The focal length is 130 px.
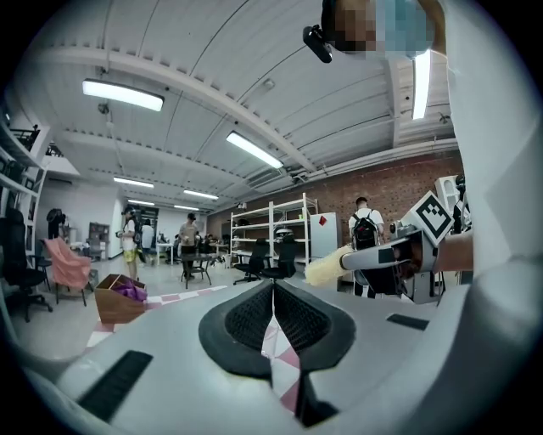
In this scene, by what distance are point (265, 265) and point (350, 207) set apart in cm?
237.2

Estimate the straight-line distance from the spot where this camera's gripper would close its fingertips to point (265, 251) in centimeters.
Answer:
303.6

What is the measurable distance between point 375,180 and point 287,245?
2.42 m

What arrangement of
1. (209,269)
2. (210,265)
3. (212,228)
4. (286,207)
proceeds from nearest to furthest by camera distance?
(286,207) < (209,269) < (210,265) < (212,228)

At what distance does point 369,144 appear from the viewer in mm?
2139

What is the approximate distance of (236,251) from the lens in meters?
4.29

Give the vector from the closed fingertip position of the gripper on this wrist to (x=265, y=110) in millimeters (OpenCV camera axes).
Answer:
(-107, -1696, 1522)

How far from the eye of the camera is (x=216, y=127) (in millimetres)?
1871

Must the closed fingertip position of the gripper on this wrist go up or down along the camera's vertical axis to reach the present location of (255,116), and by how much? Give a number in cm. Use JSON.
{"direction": "up", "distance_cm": 163.3}

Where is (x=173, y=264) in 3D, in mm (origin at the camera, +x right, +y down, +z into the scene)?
(-3678, 1757, 3906)

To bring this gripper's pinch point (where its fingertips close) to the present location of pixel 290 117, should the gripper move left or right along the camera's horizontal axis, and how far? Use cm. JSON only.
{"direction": "right", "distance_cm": 28.9}

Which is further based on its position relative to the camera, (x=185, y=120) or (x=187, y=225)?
(x=187, y=225)

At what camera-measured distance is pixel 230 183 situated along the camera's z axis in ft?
13.80

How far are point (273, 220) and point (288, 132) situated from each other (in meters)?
2.57

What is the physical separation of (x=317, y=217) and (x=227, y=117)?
2429mm

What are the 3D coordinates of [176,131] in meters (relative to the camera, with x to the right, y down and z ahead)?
(-1.790, -1.605, 1.772)

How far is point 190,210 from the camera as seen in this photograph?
5707 mm

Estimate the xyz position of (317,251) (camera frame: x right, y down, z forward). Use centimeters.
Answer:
(89.6, 66.5, 240.5)

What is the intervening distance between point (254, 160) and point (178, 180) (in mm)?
2843

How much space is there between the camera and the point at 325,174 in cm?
284.1

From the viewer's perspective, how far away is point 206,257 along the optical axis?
2.58m

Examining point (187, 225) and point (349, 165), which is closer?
point (349, 165)

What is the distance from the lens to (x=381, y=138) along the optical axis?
1.89 m

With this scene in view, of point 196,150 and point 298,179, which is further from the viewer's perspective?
point 298,179

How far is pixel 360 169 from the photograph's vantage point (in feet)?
8.27

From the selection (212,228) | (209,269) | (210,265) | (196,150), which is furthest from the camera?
(212,228)

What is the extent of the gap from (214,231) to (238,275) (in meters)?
3.11
